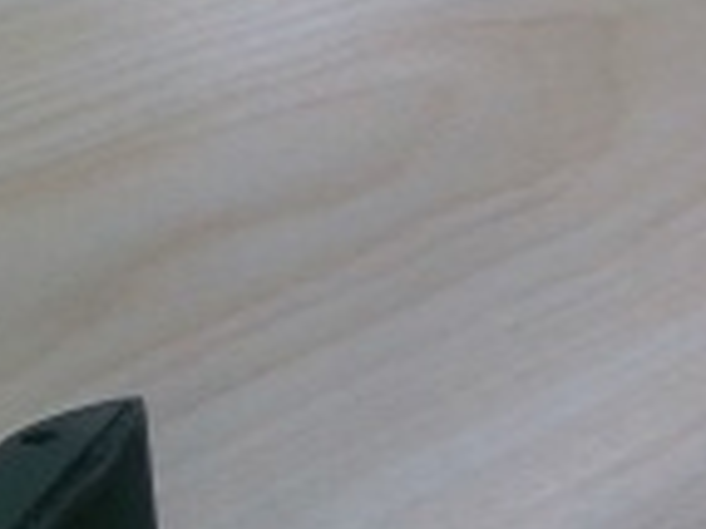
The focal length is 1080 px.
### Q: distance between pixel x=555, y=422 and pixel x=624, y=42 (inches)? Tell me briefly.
Estimated: 2.6 in.

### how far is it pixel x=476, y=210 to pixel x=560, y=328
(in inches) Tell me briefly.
Roughly 0.8 in.

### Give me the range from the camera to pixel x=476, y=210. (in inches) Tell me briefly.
Somewhere near 5.7 in.

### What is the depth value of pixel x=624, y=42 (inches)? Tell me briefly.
It's about 6.5 in away.

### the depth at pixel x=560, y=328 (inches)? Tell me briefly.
Maybe 5.3 in.

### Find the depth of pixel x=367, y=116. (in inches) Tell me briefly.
Approximately 6.1 in.

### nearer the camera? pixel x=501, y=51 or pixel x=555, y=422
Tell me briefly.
It's pixel x=555, y=422.

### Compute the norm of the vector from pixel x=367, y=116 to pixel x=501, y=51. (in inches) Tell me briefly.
0.9 in

